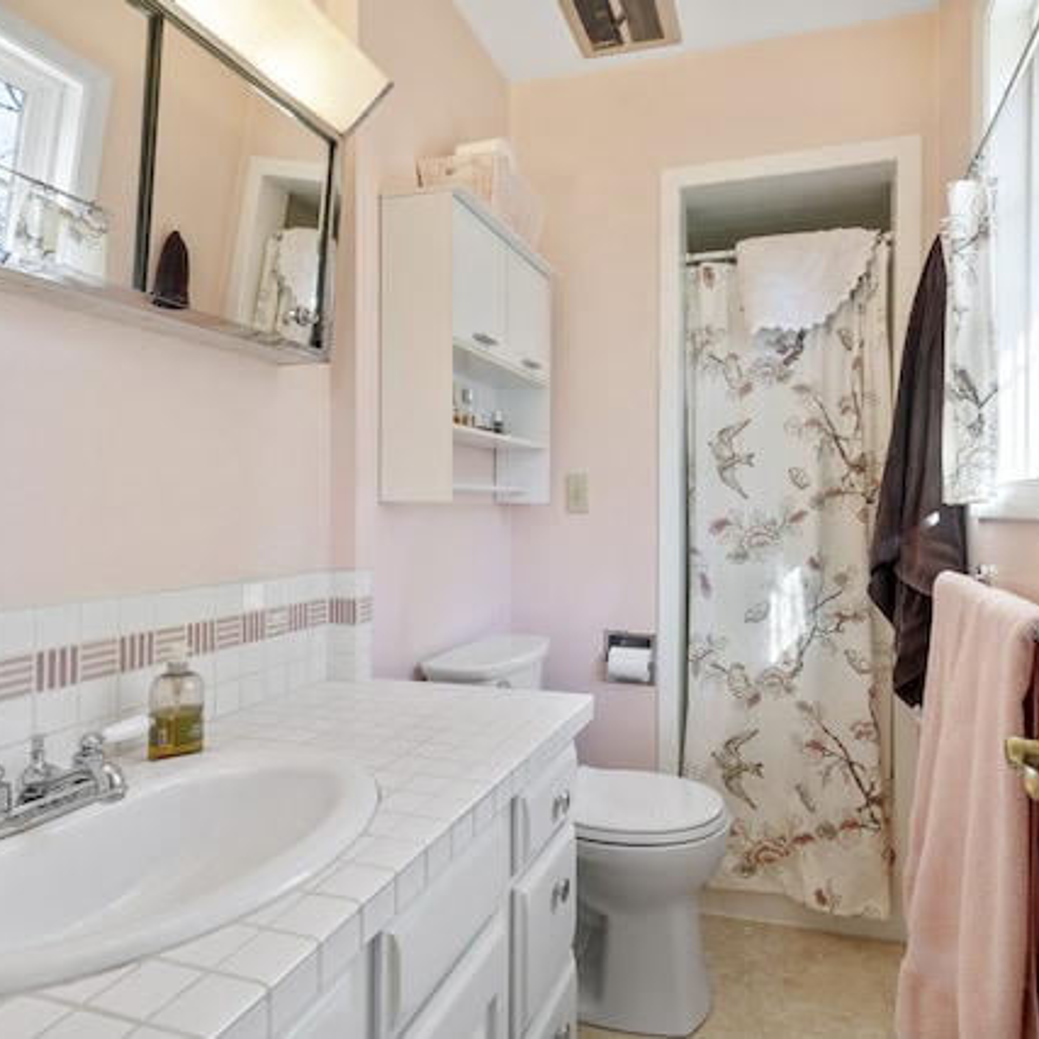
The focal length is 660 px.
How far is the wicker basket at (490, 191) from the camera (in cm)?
165.3
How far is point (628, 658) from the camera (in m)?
2.076
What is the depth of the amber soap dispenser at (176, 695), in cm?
97.4
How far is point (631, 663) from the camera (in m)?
2.043
